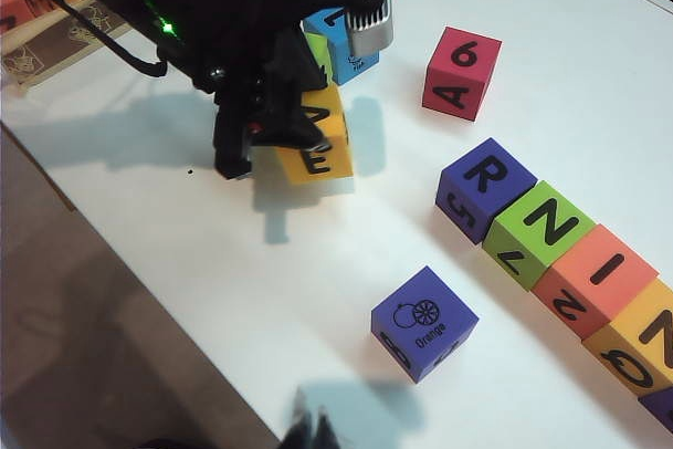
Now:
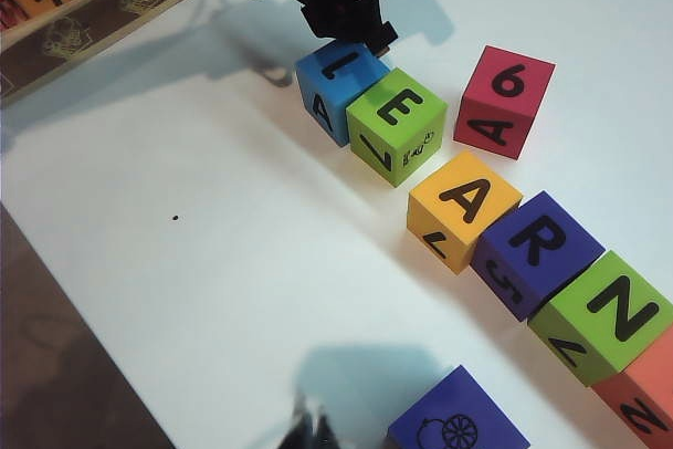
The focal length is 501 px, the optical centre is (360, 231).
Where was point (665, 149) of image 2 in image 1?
[594, 111]
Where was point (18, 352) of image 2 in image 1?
[16, 338]
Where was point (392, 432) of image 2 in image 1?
[374, 317]
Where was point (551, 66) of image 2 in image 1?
[499, 43]
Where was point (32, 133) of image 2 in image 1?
[62, 104]
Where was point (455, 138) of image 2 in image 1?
[423, 104]
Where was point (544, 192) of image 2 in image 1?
[491, 139]
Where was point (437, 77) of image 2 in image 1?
[408, 56]
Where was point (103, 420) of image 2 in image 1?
[101, 400]
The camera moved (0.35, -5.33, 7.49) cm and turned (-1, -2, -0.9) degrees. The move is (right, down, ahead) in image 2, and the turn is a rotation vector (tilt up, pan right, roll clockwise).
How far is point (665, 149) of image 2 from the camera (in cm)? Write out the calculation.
Same point in image 1: (594, 111)
Lens distortion: small
Corrected for the turn = (594, 111) rotated by (1, 2, 0.9) degrees = (619, 103)
Disparity in x = 619 − 665 = -46 px
Pixels from centre = 619 − 360 = 259 px
Depth = (focal length × move right − pixels from centre × move ahead) / disparity = (501 × 0.35 − 259 × 7.49) / (-46) = (175.35 − 1939.91) / (-46) = -1764.56 / (-46) = 38.4 cm
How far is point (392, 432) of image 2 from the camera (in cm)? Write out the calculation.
Same point in image 1: (374, 317)
Lens distortion: small
Corrected for the turn = (374, 317) rotated by (1, 2, 0.9) degrees = (390, 308)
Disparity in y = 308 − 432 = -124 px
Pixels from centre = 308 − 231 = 77 px
Depth = (focal length × move down − pixels from centre × move ahead) / disparity = (501 × (-5.33) − 77 × 7.49) / (-124) = (-2670.33 − 576.73) / (-124) = -3247.06 / (-124) = 26.2 cm
